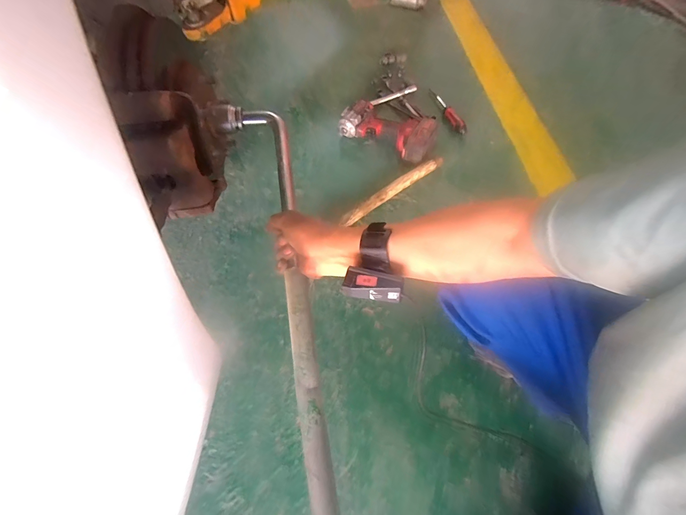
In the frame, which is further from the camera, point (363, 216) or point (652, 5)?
point (652, 5)

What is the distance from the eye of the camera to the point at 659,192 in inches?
7.62

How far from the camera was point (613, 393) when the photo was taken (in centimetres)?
25.6

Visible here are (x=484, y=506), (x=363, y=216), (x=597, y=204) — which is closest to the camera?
(x=597, y=204)

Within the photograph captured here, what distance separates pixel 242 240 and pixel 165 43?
0.446 meters

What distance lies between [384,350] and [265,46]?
3.870 ft

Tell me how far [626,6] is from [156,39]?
1.621 metres

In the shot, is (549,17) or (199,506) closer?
(199,506)

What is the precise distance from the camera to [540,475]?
0.567 metres

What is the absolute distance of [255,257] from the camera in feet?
2.647

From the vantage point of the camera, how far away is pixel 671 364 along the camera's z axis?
203 mm

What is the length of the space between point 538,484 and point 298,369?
1.658 ft

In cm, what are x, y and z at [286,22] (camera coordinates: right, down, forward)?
(-21.9, -91.3, 122.1)

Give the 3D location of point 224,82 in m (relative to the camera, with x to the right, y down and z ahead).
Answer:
(-0.389, -0.575, 1.029)

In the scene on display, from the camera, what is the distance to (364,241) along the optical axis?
1.260 feet

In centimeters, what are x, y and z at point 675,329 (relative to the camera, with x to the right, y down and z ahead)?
(20.7, 4.5, 19.6)

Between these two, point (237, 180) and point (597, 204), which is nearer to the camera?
point (597, 204)

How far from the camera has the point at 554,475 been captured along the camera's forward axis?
22.25 inches

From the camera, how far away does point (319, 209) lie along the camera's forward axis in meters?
0.862

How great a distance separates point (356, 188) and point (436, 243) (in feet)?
1.886

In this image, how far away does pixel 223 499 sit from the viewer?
1.887 ft

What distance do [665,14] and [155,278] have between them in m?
1.875

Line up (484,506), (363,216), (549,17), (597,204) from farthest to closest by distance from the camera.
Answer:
(549,17) > (363,216) > (484,506) > (597,204)
